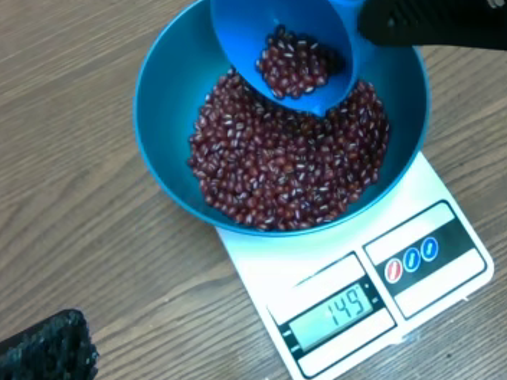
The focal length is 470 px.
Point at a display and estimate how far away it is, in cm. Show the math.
Location: (343, 310)
Endpoints: (295, 337), (366, 296)
Size in the image = √((366 - 295)² + (337 - 296)²) = 82 px
True size ≈ 5.2 cm
Depth = focal length · true size / size in the image = 470 · 5.2 / 82 = 29.8 cm
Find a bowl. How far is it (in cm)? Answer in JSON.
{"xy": [183, 68], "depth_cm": 30.1}
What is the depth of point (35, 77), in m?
0.392
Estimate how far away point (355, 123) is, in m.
0.311
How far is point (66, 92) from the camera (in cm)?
38.6
